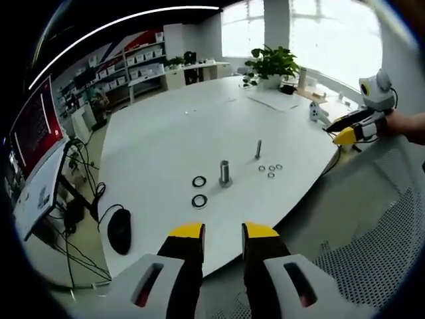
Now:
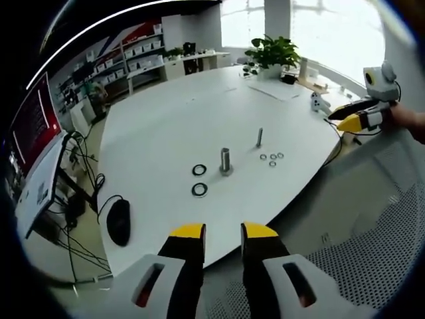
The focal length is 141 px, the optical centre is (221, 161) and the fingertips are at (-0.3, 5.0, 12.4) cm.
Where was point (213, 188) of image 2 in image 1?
[213, 199]
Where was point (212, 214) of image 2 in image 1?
[212, 224]
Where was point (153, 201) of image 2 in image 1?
[154, 211]
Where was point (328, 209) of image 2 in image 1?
[327, 218]
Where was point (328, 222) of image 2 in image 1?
[327, 230]
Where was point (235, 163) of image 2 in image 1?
[234, 175]
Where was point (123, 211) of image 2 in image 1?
[124, 220]
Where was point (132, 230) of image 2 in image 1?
[133, 239]
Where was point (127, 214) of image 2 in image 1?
[127, 223]
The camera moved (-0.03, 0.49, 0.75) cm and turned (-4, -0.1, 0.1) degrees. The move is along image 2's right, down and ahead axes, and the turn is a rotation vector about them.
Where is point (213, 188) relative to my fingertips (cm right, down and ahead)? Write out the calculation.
In image 1: (213, 199)
Lens distortion: small
With the camera's turn undone = (213, 199) rotated by (4, 0.1, -0.1) degrees = (213, 189)
Disparity in y = 189 - 188 = 1 px, too small to triangulate
Estimated depth: about 30.4 cm
Right of the camera = (x - centre x) * depth / focal length = (213 - 221) * 30.4 / 141 = -1.7 cm
Down from the camera = (y - centre y) * depth / focal length = (188 - 161) * 30.4 / 141 = 5.8 cm
Offset = (right, down, depth) - fingertips = (-1.7, 5.8, 30.4) - (-0.3, 5.0, 12.4) = (-1.4, 0.8, 18.0) cm
Between the fingers? no
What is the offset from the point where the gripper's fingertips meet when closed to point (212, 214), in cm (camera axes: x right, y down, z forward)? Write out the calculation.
In image 1: (212, 224)
Lens distortion: small
With the camera's turn undone = (212, 224) rotated by (4, 0.1, -0.1) degrees = (213, 213)
Disparity in x = 213 - 212 = 1 px, too small to triangulate
Estimated depth: about 26.4 cm
Right of the camera: about -1.9 cm
Down from the camera: about 10.5 cm
Offset = (right, down, depth) - fingertips = (-1.9, 10.5, 26.4) - (-0.3, 5.0, 12.4) = (-1.6, 5.5, 14.0) cm
Between the fingers? no
